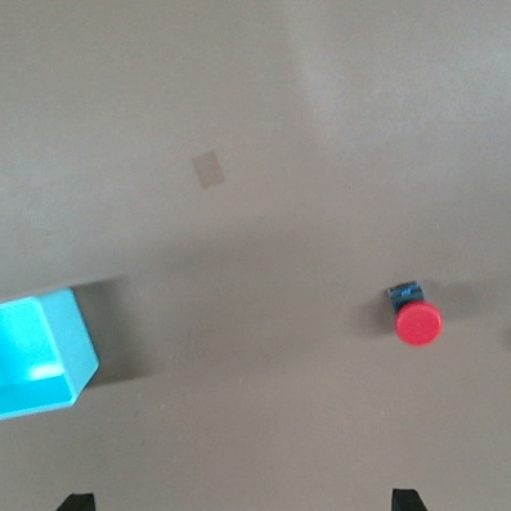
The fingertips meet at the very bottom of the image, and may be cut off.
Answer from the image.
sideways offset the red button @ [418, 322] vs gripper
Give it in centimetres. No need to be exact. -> 13cm right
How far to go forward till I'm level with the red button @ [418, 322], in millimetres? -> Approximately 251mm
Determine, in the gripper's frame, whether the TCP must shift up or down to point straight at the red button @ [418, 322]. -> Up
